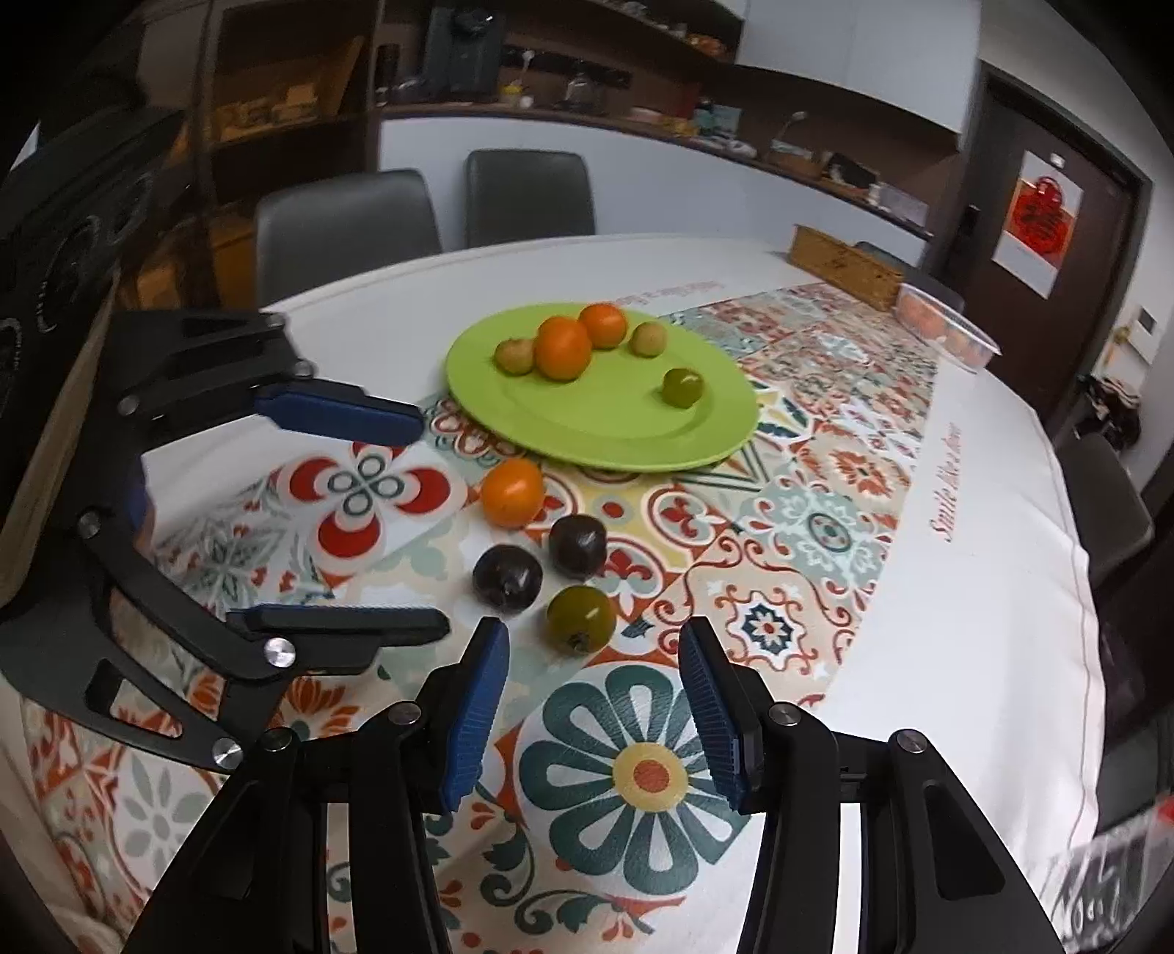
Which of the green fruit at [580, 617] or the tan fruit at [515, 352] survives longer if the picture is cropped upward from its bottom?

the tan fruit

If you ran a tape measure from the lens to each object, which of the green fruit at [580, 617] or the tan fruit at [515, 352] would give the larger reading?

the tan fruit

